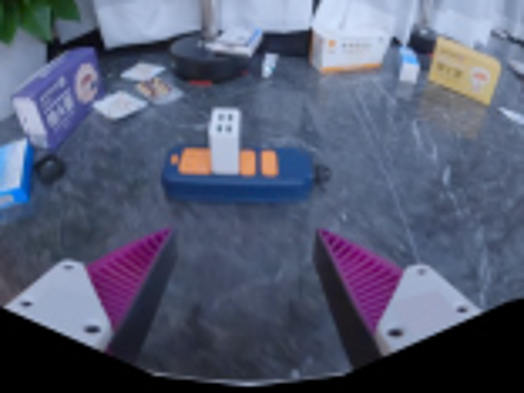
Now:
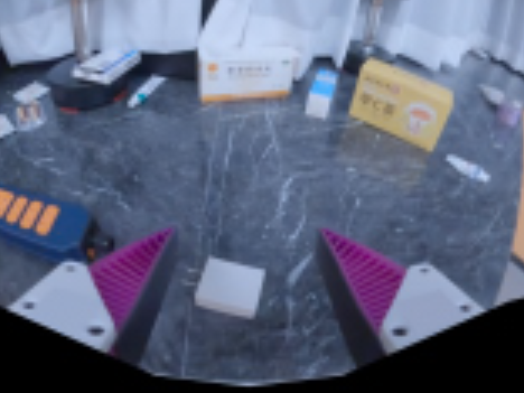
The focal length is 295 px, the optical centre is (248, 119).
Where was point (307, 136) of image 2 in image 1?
[409, 94]
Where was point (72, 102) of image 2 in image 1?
[205, 75]
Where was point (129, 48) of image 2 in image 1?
[252, 28]
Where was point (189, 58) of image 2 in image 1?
[304, 37]
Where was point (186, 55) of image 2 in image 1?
[301, 34]
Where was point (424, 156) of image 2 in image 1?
[485, 108]
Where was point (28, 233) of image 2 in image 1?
[256, 179]
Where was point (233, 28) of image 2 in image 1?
[337, 12]
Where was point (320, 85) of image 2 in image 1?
[407, 57]
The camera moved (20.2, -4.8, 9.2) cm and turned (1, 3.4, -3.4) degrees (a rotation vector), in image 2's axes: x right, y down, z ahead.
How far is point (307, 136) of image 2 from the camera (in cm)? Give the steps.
Same point in image 1: (409, 94)
Lens distortion: too large to triangulate
Estimated depth ~ 45.4 cm
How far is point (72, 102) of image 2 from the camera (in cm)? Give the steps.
Same point in image 1: (205, 75)
Lens distortion: too large to triangulate
Estimated depth ~ 44.1 cm
